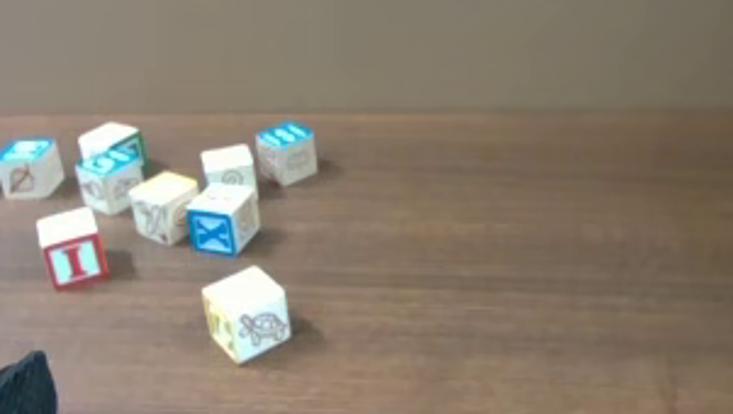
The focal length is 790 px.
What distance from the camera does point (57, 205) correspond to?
21.44 inches

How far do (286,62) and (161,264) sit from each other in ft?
0.75

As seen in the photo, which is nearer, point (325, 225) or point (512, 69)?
point (325, 225)

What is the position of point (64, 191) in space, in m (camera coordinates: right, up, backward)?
(-0.204, 0.012, -0.560)

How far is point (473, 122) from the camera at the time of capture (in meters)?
0.61

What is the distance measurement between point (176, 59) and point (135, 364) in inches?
12.55

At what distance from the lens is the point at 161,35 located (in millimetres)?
640

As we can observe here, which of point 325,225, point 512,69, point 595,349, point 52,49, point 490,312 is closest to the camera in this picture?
point 595,349

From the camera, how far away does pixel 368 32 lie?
2.020 ft

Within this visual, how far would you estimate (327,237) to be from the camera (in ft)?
1.59

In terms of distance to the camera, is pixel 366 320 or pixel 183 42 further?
pixel 183 42

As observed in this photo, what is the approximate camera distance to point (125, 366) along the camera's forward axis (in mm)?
400

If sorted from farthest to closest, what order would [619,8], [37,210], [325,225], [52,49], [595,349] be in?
[52,49]
[619,8]
[37,210]
[325,225]
[595,349]

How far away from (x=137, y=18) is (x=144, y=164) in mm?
142

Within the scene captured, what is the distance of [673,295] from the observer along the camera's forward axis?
407 mm

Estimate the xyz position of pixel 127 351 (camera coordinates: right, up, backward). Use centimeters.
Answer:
(-11.6, -7.0, -40.9)

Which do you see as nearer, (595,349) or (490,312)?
(595,349)

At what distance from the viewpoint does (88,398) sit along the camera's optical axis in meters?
0.39

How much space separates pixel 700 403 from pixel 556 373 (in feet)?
0.21

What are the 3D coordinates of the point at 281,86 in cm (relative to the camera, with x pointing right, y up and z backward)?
(-6.8, 10.0, -64.9)

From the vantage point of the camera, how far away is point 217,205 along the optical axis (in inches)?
18.43

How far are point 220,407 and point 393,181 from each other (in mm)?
215

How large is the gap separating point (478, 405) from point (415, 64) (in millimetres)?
335
